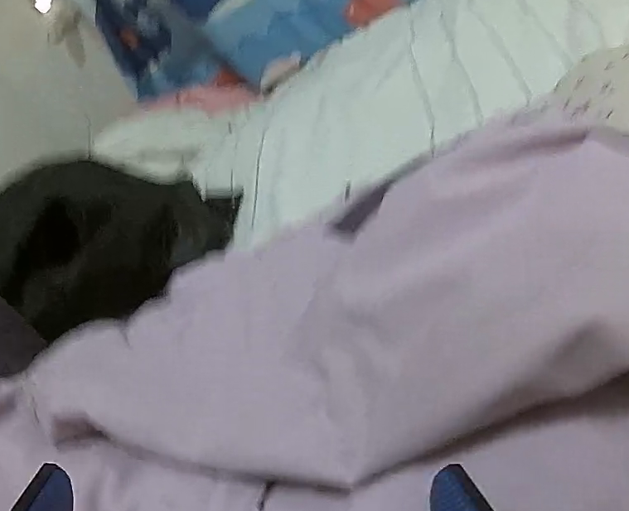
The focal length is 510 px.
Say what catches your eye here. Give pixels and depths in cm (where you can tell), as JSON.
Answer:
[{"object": "lilac jacket", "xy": [334, 391]}, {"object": "black garment", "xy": [86, 249], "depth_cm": 61.8}]

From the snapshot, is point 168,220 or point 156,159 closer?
point 168,220

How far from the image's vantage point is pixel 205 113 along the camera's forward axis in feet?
3.272

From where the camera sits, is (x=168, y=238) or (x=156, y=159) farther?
(x=156, y=159)

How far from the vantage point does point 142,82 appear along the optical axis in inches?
41.51

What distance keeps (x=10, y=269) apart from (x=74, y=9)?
0.744 meters

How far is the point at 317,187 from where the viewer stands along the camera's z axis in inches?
24.85

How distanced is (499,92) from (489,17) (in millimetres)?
170

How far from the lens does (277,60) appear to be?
35.67 inches

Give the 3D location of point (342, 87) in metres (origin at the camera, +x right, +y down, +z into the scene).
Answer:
(0.048, -0.260, 0.755)

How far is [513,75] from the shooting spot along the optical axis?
1.717 ft

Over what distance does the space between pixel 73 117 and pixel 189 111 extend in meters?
0.405

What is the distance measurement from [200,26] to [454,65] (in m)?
0.554

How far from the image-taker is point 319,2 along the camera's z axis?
841mm

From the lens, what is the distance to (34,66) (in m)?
1.114

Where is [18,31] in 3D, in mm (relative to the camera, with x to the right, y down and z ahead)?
(-724, -613, 1054)

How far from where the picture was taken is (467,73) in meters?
0.576

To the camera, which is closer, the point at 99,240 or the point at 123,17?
the point at 99,240
